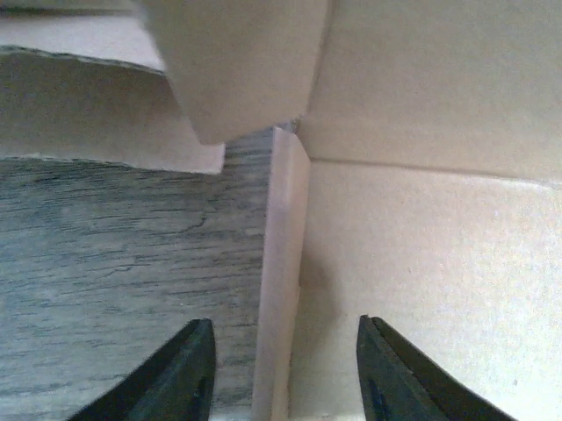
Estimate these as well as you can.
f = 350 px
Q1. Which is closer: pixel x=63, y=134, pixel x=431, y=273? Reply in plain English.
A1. Of pixel x=63, y=134 and pixel x=431, y=273, the lower depth value goes to pixel x=63, y=134.

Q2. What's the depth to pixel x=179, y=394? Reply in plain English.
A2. The distance from the camera to pixel x=179, y=394 comes out to 6.6 cm.

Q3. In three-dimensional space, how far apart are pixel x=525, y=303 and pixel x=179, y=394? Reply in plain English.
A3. A string stretched from pixel x=525, y=303 to pixel x=179, y=394 would measure 11.3 cm.

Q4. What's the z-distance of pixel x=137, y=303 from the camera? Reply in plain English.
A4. The distance between the lens and pixel x=137, y=303 is 11.1 cm.

